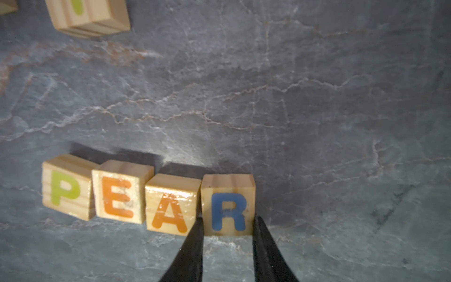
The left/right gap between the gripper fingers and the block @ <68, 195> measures 9 centimeters left.
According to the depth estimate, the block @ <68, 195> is 9 centimeters from the camera.
